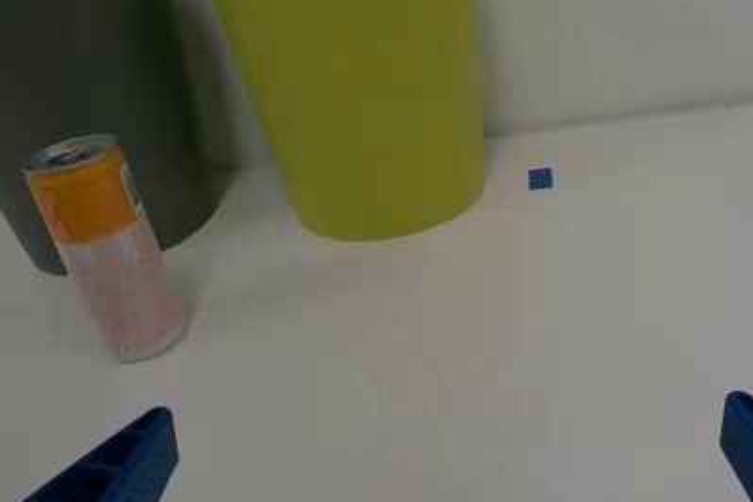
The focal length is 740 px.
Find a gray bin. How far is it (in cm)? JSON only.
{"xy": [97, 83], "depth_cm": 51.3}
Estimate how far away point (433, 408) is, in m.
0.380
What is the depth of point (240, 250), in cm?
57.3
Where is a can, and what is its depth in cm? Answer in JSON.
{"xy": [114, 248], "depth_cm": 42.3}
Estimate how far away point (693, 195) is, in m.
0.541
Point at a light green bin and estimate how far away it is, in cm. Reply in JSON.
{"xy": [361, 65], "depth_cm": 48.1}
